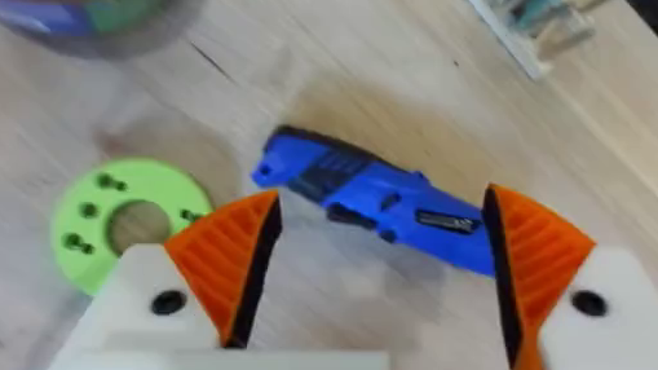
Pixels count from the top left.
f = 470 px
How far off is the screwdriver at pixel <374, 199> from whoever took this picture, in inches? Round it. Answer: 12 inches
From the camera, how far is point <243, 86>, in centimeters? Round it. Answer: 34 centimeters
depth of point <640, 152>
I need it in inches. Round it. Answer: 17 inches
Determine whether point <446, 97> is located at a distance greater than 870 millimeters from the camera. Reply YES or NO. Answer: NO
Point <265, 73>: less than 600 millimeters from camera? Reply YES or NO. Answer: YES
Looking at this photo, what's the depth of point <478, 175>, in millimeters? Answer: 378 millimeters
